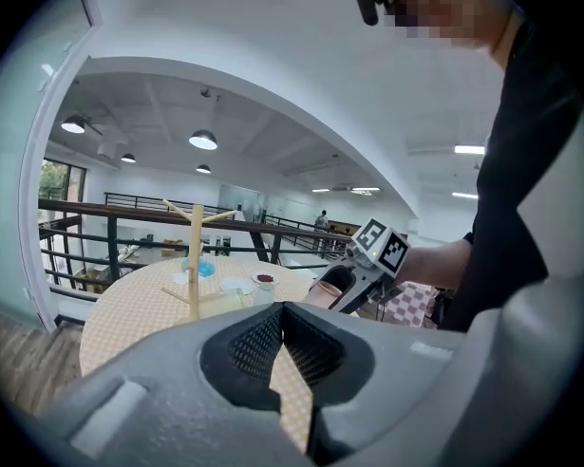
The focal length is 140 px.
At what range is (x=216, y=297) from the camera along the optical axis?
288mm

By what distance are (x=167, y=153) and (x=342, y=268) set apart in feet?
22.051

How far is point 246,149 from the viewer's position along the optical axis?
5100 millimetres

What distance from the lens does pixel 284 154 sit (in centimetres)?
519.2

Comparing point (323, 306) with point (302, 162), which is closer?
point (323, 306)

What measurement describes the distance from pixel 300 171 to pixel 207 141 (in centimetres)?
448.8

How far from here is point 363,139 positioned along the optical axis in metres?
1.738

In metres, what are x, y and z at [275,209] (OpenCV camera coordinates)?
(-0.761, -1.150, 6.685)

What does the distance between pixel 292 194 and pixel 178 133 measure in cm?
528.0

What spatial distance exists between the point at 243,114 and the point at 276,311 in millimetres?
4515

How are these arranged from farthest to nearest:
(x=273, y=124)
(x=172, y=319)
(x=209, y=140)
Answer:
1. (x=273, y=124)
2. (x=209, y=140)
3. (x=172, y=319)

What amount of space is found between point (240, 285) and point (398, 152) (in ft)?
12.937

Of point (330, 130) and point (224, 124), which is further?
point (224, 124)

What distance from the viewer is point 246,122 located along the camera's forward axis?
3.401 meters

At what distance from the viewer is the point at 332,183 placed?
20.413ft

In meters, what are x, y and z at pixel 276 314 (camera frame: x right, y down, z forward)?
(-0.011, 0.060, 0.097)

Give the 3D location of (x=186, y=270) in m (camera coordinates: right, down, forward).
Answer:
(-0.482, 0.175, 0.555)

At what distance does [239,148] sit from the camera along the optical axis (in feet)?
16.560

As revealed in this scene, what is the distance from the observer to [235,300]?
29.1 centimetres

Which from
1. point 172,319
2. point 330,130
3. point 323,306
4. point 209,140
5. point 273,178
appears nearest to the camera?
point 323,306

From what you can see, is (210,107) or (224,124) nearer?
(210,107)

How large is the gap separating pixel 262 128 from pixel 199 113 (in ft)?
6.057

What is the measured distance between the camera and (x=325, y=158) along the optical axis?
15.847 ft
